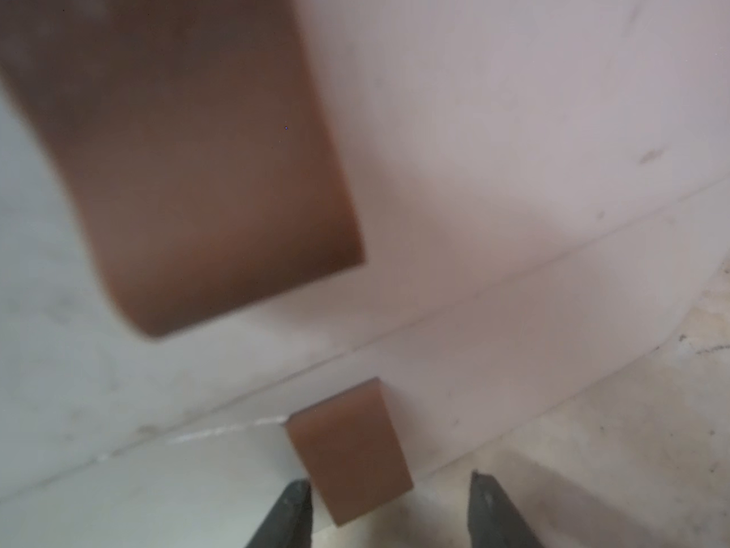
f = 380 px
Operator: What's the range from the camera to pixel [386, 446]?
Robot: From the lens, pixel [386, 446] is about 8.7 cm away.
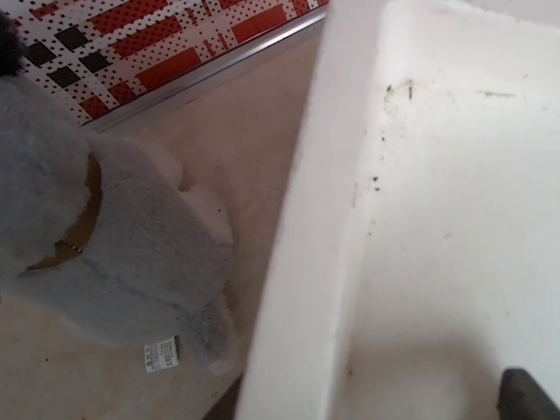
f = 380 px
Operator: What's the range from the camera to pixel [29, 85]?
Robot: From the lens, pixel [29, 85] is about 24.6 cm away.
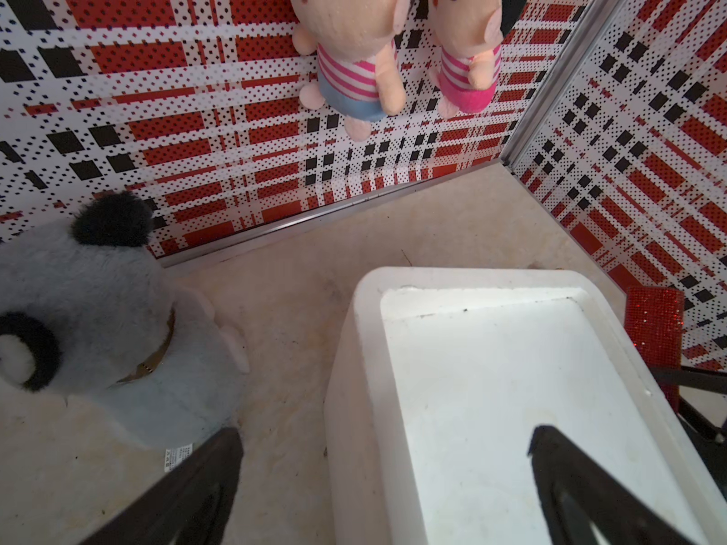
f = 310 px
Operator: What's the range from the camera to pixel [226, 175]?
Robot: From the lens, pixel [226, 175] is about 44.1 cm away.
